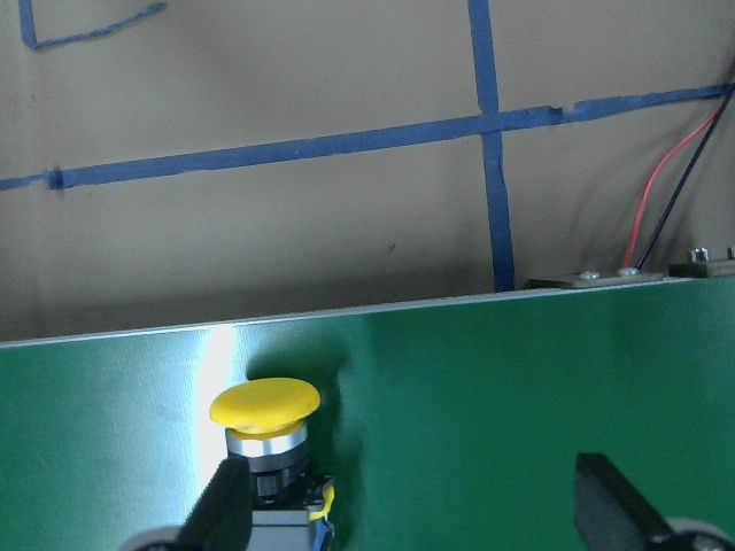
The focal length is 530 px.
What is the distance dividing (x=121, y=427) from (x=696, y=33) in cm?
32.3

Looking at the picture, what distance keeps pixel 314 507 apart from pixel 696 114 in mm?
253

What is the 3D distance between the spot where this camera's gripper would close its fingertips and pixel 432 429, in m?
0.050

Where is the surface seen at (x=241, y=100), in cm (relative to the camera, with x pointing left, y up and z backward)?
(6.8, 9.4, -28.5)

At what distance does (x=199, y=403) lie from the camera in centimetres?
21.8

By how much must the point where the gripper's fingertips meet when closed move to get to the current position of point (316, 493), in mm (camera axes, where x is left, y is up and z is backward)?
(32, -24, -39)

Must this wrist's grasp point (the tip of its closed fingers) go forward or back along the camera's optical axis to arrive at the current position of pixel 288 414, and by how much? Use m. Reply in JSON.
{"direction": "forward", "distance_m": 0.036}

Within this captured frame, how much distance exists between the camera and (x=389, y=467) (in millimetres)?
211

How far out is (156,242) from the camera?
292 mm

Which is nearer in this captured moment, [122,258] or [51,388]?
[51,388]

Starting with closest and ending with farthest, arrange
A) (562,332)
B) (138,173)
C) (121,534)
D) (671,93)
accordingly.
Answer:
(562,332)
(121,534)
(671,93)
(138,173)

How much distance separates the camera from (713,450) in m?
0.199

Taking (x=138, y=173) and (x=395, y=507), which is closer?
(x=395, y=507)

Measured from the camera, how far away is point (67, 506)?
8.86 inches

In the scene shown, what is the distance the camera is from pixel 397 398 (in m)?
0.210

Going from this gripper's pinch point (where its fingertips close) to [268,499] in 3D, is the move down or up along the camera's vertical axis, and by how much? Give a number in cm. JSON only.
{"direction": "down", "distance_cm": 2.4}

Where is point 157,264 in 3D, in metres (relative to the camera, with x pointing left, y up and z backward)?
(0.116, 0.006, -0.292)

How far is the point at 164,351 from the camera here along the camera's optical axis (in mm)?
218

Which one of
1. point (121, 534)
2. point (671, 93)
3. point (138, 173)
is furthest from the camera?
point (138, 173)

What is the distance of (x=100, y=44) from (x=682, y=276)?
309 millimetres

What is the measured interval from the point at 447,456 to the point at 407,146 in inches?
6.06

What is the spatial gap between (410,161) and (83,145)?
0.594 feet

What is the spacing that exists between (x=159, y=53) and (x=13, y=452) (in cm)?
21.0

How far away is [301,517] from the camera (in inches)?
7.46

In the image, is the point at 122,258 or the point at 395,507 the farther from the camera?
the point at 122,258

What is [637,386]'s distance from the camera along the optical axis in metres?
0.201

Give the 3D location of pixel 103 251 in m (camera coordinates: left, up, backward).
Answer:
(0.147, 0.013, -0.295)
